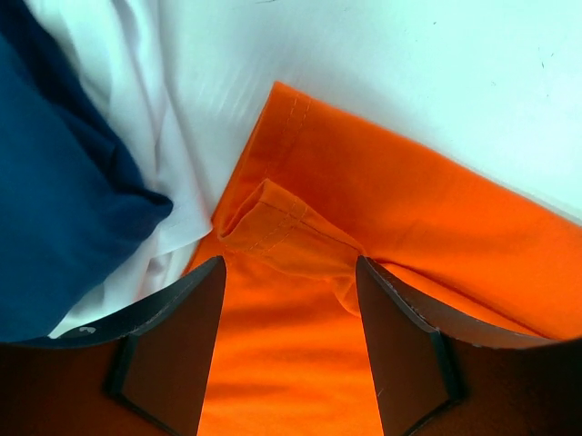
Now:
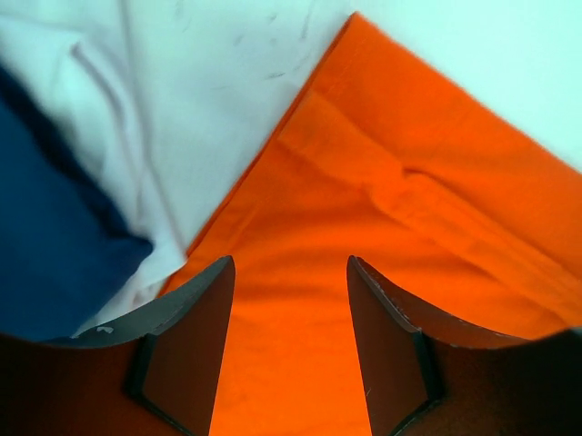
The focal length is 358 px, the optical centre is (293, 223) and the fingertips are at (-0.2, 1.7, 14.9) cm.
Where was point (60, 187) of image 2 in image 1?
[48, 122]
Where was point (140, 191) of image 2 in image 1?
[159, 134]
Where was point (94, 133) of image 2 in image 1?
[96, 53]
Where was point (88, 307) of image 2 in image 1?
[88, 278]
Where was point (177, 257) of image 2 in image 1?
[202, 221]
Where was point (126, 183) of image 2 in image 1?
[140, 122]
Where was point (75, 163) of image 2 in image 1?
[81, 92]
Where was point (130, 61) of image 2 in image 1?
out of view
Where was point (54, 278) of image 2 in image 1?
[41, 240]
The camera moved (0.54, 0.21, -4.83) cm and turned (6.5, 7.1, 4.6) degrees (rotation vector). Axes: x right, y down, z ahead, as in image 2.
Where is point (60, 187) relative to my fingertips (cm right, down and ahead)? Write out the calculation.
Same point in image 1: (48, 122)
Lens distortion: small
Corrected for the turn = (48, 122) rotated by (-6.5, -7.1, -4.6) degrees = (-23, 180)
Parallax in x = -23 - 60 = -83 px
Pixels from centre = -23 - 293 = -316 px
Depth = (focal length × move right - pixels from centre × move ahead) / parallax = (358 × 0.54 - (-316) × (-4.83)) / (-83) = (193.32 - 1526.28) / (-83) = -1332.96 / (-83) = 16.1 cm
Right of the camera = (x - centre x) × depth / focal length = (60 - 293) × 16.1 / 358 = -10.5 cm
Down from the camera = (y - centre y) × depth / focal length = (187 - 223) × 16.1 / 358 = -1.6 cm
From the fingertips = (right, down, depth) - fingertips = (-10.5, -1.6, 16.1) - (-0.2, 1.7, 14.9) = (-10.3, -3.3, 1.2) cm
Between the fingers? no
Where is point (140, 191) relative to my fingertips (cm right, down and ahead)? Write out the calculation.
Same point in image 1: (159, 134)
Lens distortion: small
Corrected for the turn = (159, 134) rotated by (-6.5, -7.1, -4.6) degrees = (104, 185)
Parallax in x = 104 - 140 = -36 px
Pixels from centre = 104 - 293 = -189 px
Depth = (focal length × move right - pixels from centre × move ahead) / parallax = (358 × 0.54 - (-189) × (-4.83)) / (-36) = (193.32 - 912.87) / (-36) = -719.55 / (-36) = 20.0 cm
Right of the camera = (x - centre x) × depth / focal length = (140 - 293) × 20.0 / 358 = -8.5 cm
Down from the camera = (y - centre y) × depth / focal length = (191 - 223) × 20.0 / 358 = -1.8 cm
From the fingertips = (right, down, depth) - fingertips = (-8.5, -1.8, 20.0) - (-0.2, 1.7, 14.9) = (-8.3, -3.5, 5.1) cm
Between the fingers? no
